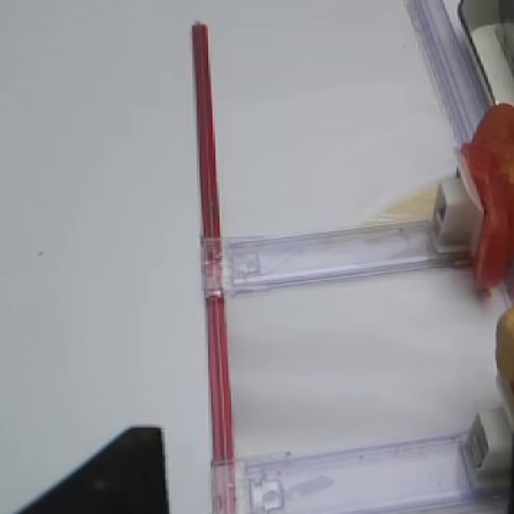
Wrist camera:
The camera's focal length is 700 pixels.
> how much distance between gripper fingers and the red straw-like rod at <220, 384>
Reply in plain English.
From the fingertips, the distance to the red straw-like rod at <220, 384> comes to 248 millimeters.
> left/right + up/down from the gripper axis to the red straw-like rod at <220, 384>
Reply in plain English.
Aligning the claw with the red straw-like rod at <220, 384> in the gripper's own frame takes 57 millimeters to the left and 96 millimeters down.
